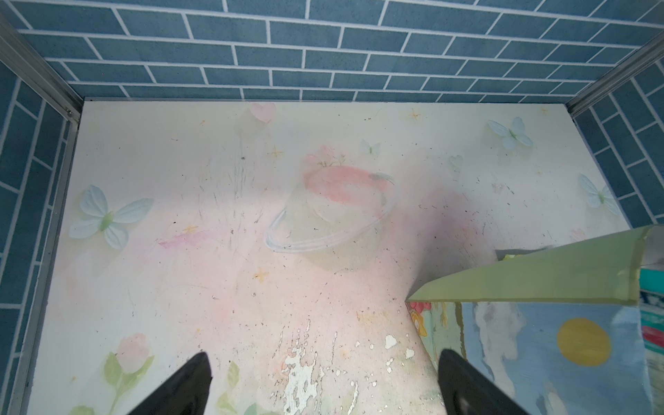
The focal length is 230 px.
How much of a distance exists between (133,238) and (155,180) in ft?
0.314

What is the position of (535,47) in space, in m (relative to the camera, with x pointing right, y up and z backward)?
(0.431, 0.334, -0.475)

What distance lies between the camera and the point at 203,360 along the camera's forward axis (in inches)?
3.51

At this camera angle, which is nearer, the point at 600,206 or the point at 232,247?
the point at 232,247

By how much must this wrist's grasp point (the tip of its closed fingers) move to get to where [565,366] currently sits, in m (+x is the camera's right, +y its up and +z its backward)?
(0.174, -0.046, -0.071)

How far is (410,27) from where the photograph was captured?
406mm

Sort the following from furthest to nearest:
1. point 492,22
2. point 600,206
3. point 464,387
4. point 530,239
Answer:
point 600,206, point 530,239, point 492,22, point 464,387

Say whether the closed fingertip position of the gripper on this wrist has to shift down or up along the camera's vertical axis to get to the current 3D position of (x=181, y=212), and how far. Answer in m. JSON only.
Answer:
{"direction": "up", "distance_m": 0.067}

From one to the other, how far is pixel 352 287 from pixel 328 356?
102mm

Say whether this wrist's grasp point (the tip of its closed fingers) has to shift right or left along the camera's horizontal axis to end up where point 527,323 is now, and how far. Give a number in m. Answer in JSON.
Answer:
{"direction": "right", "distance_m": 0.176}

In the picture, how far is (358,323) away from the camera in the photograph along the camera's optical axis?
1.228 feet

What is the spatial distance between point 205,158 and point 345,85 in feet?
1.042

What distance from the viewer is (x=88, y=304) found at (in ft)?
1.076

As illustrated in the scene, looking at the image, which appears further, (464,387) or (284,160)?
(284,160)

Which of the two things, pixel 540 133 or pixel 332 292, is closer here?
pixel 332 292

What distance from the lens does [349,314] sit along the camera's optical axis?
377 millimetres

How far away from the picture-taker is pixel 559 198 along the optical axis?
0.530m

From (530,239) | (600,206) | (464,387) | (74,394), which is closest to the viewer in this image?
(464,387)

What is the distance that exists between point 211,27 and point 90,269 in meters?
0.392

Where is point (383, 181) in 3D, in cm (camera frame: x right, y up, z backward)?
(11.9, 7.6, -46.5)

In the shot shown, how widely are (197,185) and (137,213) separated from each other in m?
0.097

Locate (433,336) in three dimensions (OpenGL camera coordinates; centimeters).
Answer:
(15.5, -15.1, -33.0)

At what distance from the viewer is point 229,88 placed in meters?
0.469

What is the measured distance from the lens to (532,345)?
0.191 metres

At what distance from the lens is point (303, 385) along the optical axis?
1.106 ft

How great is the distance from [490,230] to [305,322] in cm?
40.4

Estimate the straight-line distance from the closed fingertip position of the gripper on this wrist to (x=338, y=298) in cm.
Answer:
29.5
